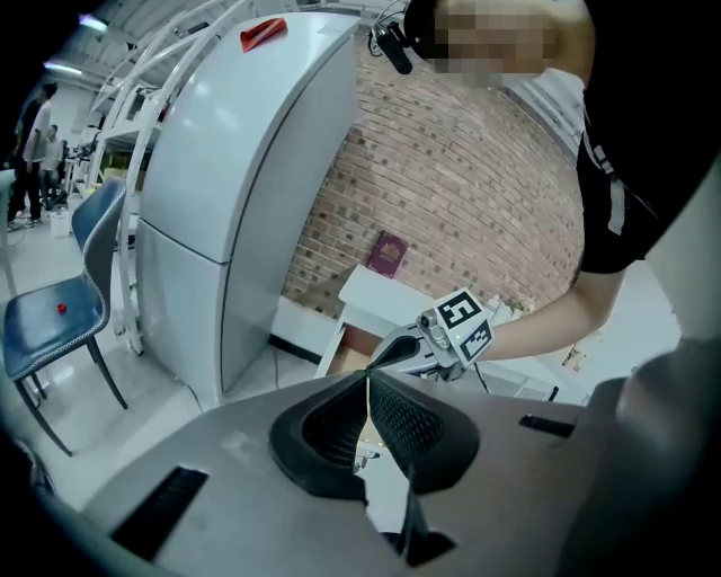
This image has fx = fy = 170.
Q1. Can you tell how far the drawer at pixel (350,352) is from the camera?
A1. 532 mm

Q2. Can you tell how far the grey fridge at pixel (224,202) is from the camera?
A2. 305 mm

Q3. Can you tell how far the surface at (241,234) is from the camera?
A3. 392 mm

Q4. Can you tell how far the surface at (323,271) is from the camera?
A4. 948 mm

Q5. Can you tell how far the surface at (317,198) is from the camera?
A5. 841 mm

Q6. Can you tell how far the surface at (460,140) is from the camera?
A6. 721 mm

